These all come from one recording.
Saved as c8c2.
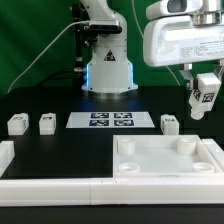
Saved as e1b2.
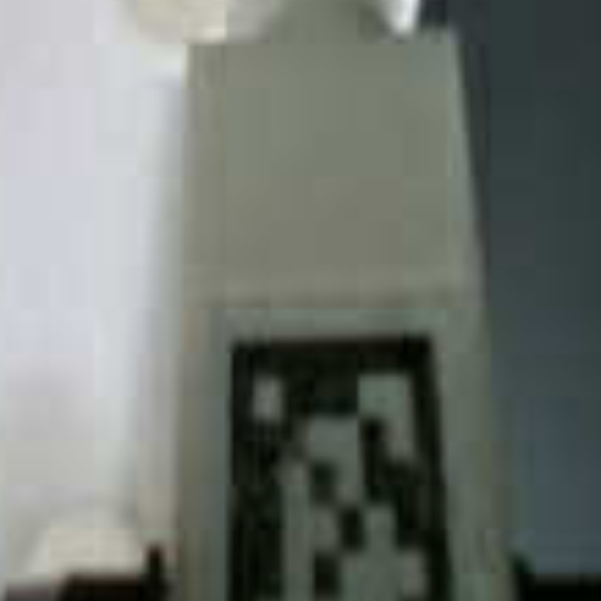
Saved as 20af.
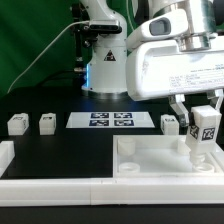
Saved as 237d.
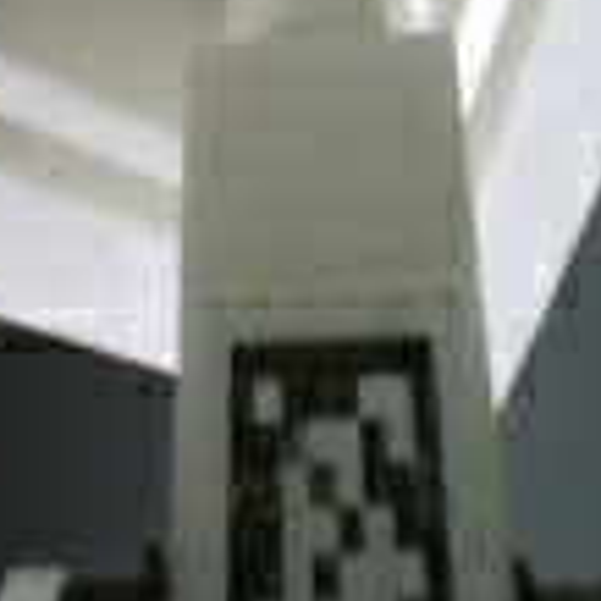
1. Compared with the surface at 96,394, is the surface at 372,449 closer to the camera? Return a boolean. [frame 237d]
true
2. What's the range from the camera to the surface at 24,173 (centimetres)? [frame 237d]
The camera is 14.5 cm from the surface at 24,173.
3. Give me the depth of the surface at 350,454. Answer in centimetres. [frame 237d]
7.6 cm from the camera.
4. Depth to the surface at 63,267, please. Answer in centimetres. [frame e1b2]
It's about 21.0 cm away.
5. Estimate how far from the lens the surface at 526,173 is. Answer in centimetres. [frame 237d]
Roughly 15.0 cm.
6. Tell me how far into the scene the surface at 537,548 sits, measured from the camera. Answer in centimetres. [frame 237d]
Looks like 23.9 cm.
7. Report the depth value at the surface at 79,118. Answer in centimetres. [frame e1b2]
Depth: 19.9 cm.
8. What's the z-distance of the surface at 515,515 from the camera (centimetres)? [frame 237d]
Somewhere near 23.3 cm.
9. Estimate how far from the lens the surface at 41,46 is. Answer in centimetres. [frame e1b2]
Looks like 19.4 cm.
